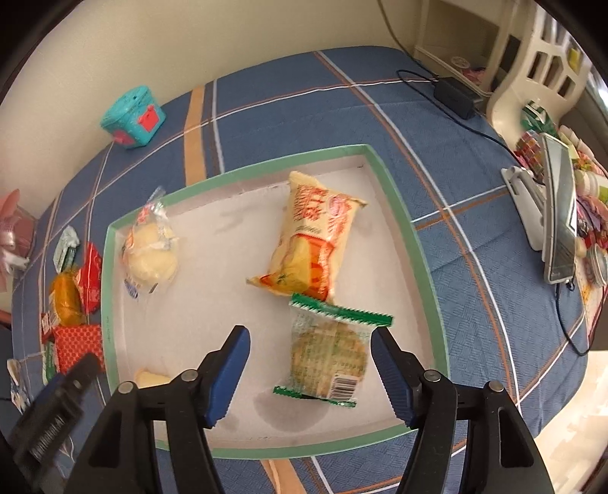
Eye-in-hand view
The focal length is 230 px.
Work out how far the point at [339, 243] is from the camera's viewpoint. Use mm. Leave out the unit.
159
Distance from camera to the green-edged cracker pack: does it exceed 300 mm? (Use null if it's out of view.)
no
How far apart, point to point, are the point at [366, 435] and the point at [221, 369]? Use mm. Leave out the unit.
124
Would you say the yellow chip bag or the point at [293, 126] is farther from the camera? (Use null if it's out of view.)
point at [293, 126]
